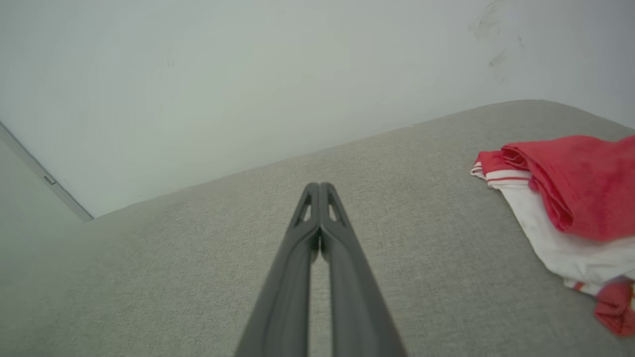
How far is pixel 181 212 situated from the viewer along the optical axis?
434 millimetres

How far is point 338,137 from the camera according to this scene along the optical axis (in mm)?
668

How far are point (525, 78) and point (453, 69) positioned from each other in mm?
175

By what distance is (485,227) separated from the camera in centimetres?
21.5

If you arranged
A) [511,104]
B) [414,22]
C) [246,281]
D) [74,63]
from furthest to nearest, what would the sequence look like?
[74,63], [414,22], [511,104], [246,281]

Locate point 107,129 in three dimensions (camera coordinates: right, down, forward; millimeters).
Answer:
(-633, -139, 723)

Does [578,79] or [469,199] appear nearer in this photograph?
[469,199]

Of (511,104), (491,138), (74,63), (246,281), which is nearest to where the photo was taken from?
(246,281)

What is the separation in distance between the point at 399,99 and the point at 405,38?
136 mm

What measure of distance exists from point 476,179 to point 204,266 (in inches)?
12.89

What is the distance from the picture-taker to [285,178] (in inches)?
16.19

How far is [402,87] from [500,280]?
0.514 m

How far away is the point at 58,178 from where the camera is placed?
851 mm

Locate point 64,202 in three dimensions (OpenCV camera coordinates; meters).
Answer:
(-0.932, 0.104, 0.864)

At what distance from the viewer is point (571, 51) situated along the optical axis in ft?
1.696

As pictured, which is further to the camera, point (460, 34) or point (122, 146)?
point (122, 146)

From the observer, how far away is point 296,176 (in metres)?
0.405

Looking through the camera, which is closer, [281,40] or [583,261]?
[583,261]

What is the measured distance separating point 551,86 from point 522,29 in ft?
0.545

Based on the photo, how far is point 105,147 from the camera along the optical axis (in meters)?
0.758

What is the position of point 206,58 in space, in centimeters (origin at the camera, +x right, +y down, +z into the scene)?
(-27.0, -28.9, 59.9)

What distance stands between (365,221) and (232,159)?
1.864 feet

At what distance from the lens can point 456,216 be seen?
0.767 ft
